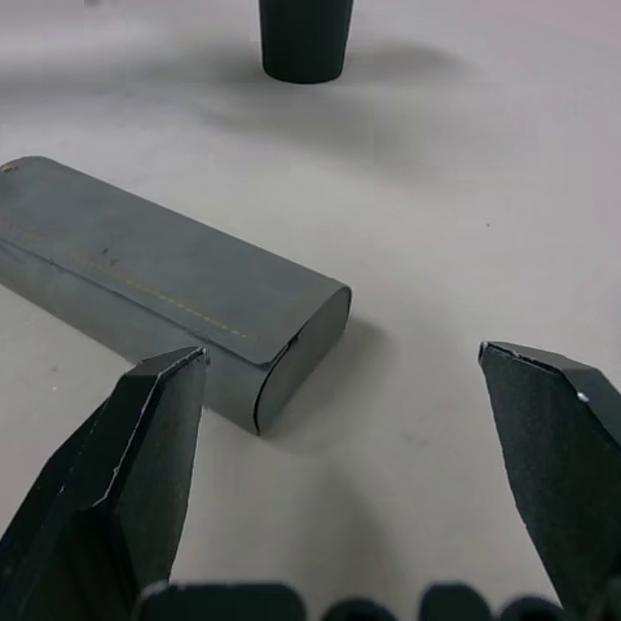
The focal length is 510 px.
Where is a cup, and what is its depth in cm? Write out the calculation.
Position in the image: (307, 38)
Endpoints: (260, 42), (347, 42)
Size in the image = 347 - 260 = 87 px
Real size: about 5.4 cm
Depth = focal length * real size / size in the image = 510 * 5.4 / 87 = 31.7 cm
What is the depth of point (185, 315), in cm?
14.5
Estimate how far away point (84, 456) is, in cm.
6.4
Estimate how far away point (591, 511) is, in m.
0.067
